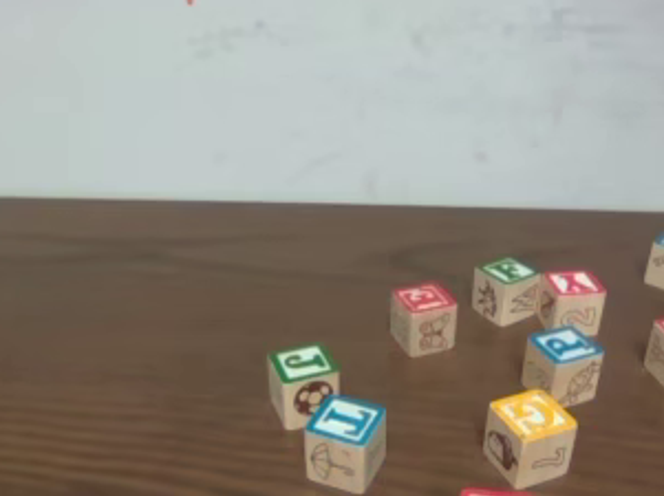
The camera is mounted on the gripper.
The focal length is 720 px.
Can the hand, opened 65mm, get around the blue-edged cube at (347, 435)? Yes
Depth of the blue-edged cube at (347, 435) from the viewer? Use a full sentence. The distance between the lens and the blue-edged cube at (347, 435) is 323mm.
